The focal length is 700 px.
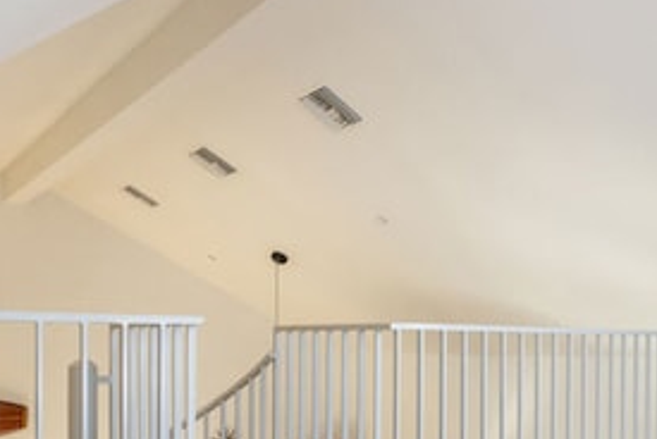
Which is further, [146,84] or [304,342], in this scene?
[146,84]

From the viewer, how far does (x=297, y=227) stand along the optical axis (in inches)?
249

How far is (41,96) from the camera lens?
4970 mm

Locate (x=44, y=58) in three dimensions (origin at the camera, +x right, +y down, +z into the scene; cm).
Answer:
(-144, -80, 421)

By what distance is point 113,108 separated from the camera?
187 inches

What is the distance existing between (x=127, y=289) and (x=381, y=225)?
350 cm

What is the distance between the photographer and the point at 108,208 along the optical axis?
25.2 feet

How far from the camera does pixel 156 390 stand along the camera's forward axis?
2.28 m

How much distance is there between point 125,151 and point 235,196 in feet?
3.13

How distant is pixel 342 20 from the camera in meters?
3.77

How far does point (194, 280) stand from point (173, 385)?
615 centimetres

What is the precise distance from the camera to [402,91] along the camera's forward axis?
13.2ft

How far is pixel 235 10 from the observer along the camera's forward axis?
11.3ft

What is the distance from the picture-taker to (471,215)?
190 inches

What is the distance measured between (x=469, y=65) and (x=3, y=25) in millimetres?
2025

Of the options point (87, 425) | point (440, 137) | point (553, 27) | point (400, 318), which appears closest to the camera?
point (87, 425)

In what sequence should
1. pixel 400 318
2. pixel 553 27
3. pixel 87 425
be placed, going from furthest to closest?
pixel 400 318, pixel 553 27, pixel 87 425

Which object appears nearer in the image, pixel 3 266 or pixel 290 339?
pixel 290 339

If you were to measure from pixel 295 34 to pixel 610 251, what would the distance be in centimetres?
237

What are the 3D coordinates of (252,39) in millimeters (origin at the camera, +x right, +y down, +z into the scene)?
(-327, -835, 3659)

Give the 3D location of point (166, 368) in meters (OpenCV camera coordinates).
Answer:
(-0.49, 0.48, 2.27)

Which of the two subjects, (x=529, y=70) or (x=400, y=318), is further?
(x=400, y=318)

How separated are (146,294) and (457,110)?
5.06 meters
